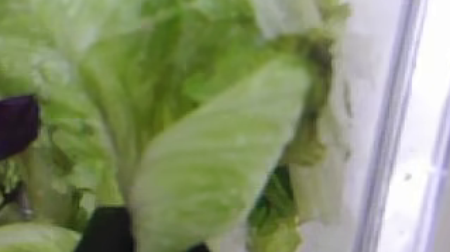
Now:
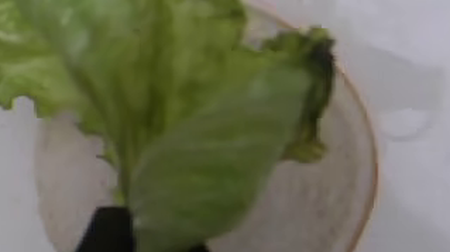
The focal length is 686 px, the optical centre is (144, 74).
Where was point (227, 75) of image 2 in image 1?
moved
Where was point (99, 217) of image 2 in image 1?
on the gripper
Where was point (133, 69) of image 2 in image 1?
moved
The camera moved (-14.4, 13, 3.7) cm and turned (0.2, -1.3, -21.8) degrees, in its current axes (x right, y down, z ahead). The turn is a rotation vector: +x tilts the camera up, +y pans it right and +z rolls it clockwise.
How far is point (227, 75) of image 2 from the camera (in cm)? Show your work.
In image 1: it moved, so can't triangulate
Estimated depth ≈ 10.8 cm
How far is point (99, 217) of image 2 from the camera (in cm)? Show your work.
In image 1: it moves with the camera, so can't triangulate
Estimated depth ≈ 11.3 cm
